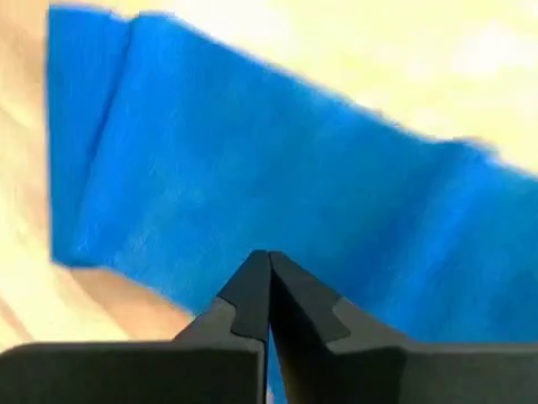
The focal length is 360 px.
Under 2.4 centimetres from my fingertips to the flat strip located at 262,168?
no

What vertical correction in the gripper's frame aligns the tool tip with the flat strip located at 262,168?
up: 2.1 centimetres

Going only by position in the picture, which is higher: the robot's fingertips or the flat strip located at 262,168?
the flat strip located at 262,168

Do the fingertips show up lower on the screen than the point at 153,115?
yes

